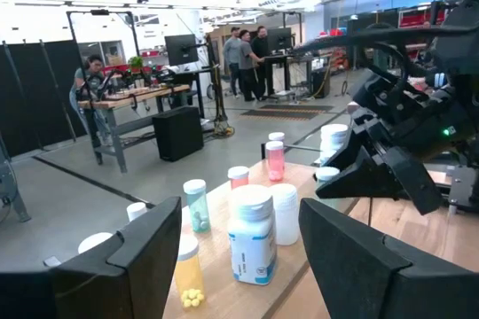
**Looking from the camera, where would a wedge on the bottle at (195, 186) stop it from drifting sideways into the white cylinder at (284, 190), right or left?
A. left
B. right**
B

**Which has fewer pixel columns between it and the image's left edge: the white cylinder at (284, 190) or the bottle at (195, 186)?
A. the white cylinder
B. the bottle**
B

